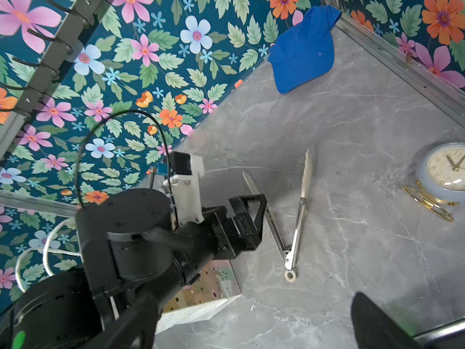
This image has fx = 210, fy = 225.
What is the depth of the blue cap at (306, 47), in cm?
56.5
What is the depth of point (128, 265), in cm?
16.8
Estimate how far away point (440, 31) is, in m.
0.370
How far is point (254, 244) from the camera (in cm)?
27.1
